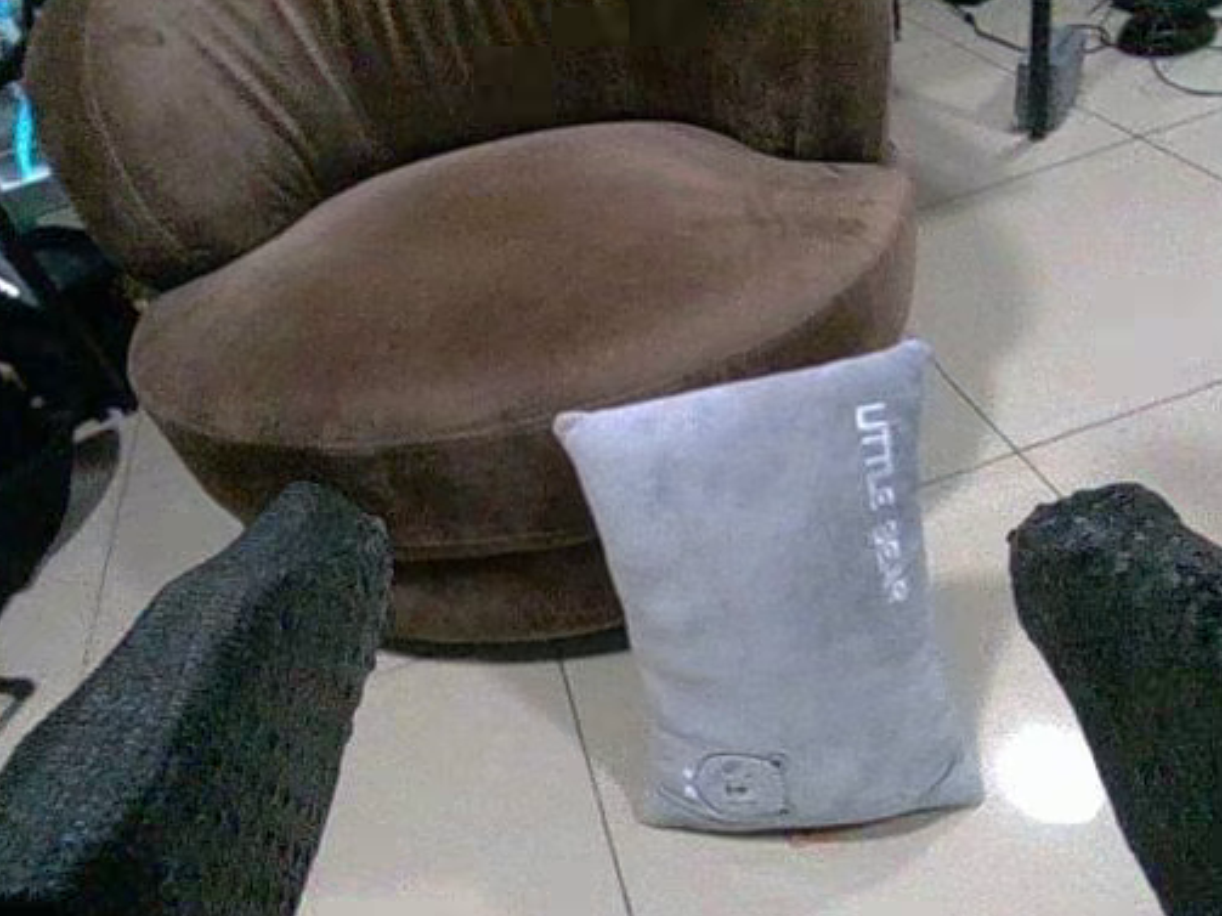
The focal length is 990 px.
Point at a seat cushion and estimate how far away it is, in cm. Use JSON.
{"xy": [389, 353], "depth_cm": 81.8}
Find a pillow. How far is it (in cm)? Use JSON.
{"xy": [756, 511], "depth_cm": 71.9}
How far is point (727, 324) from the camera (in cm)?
80.1
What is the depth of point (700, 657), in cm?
75.8
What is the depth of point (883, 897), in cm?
78.5
